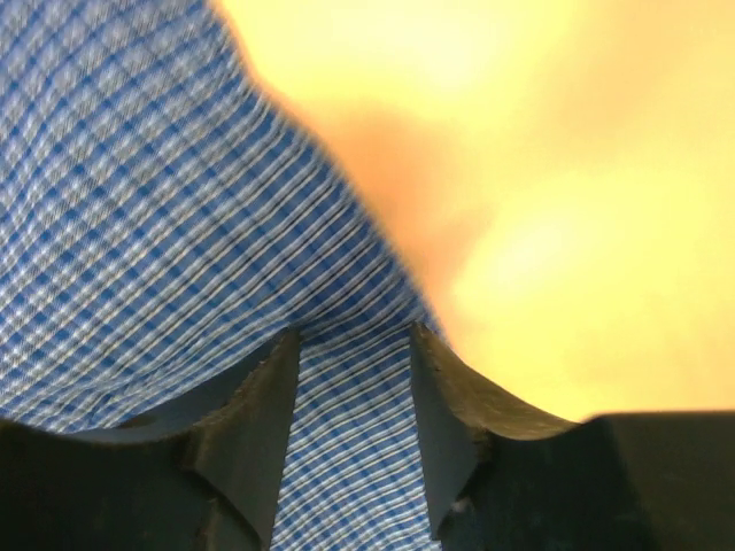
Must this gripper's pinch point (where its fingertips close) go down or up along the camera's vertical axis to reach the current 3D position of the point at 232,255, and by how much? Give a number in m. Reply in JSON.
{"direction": "up", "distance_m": 0.026}

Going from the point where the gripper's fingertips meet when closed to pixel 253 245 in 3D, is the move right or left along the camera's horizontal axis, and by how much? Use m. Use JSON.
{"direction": "left", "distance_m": 0.029}

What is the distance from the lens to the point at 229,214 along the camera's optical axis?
0.423ft

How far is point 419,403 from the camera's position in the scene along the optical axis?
114 millimetres

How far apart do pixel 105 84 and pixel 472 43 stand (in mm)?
101

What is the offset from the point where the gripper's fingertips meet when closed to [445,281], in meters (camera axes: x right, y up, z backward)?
(0.030, 0.018, -0.003)

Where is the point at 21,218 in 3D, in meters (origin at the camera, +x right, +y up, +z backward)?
(-0.099, 0.017, -0.127)

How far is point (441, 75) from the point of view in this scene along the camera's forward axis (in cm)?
13.3

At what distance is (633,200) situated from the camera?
14.6 centimetres

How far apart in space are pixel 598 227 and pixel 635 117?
35 millimetres

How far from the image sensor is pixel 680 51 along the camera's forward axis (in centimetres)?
13.3

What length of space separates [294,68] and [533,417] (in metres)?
0.112

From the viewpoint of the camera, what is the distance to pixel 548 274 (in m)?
0.152

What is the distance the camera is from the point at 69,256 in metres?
0.129

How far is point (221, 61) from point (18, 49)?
0.052 meters

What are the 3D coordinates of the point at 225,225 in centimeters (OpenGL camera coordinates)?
(-4.1, 1.5, -13.0)

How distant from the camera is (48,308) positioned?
13.3cm

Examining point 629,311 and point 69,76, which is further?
point 629,311

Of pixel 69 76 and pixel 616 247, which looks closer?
pixel 69 76

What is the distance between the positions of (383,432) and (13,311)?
0.121m

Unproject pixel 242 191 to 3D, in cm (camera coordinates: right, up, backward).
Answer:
(-3.6, 2.5, -12.8)

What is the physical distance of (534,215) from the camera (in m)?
0.146

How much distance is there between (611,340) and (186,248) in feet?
0.476

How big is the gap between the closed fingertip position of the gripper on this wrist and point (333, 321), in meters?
0.011
